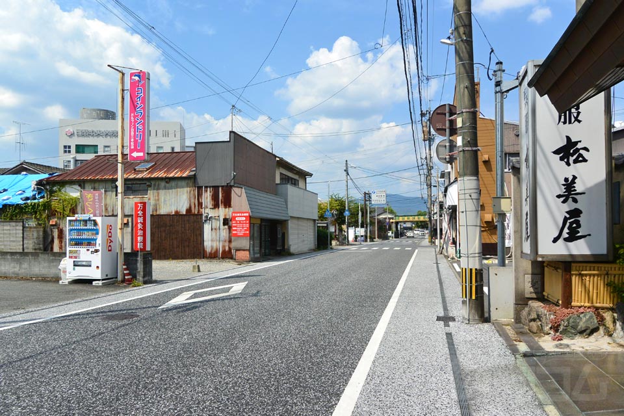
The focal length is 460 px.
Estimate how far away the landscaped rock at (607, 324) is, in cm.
629.7
